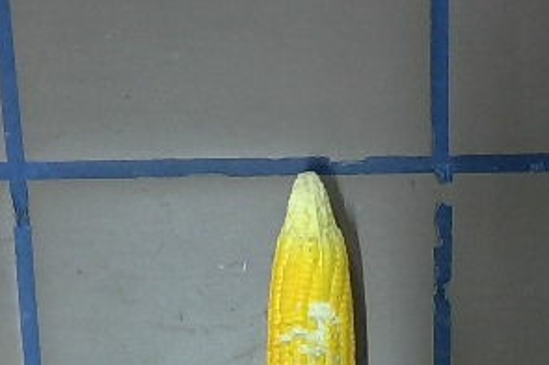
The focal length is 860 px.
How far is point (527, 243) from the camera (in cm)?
48.9
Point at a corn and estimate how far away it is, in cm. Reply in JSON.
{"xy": [311, 315], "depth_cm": 45.4}
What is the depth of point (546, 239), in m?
0.488
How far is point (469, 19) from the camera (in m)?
0.466
